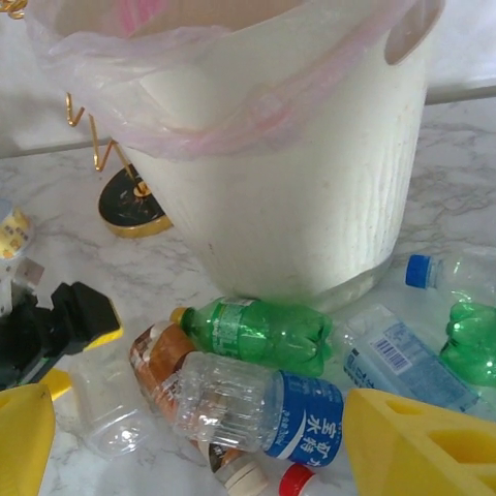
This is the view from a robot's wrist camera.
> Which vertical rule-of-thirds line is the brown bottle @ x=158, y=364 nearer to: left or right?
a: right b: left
b
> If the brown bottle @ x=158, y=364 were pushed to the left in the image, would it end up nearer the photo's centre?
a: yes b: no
b
